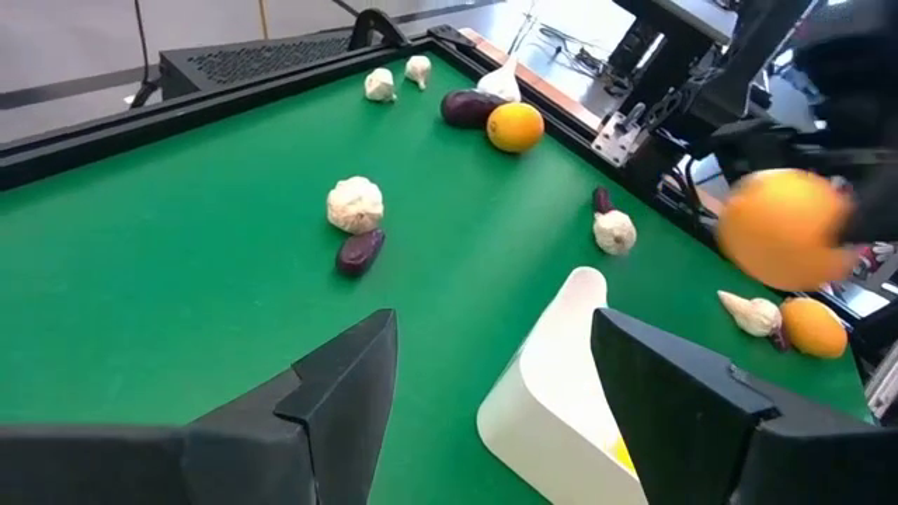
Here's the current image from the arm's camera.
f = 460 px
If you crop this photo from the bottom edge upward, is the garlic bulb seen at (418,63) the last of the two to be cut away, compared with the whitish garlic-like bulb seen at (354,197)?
Yes.
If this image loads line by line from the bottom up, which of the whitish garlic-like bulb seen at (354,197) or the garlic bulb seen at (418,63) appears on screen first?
The whitish garlic-like bulb.
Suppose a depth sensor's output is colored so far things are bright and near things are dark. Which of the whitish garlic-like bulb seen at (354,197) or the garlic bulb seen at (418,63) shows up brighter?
The garlic bulb.
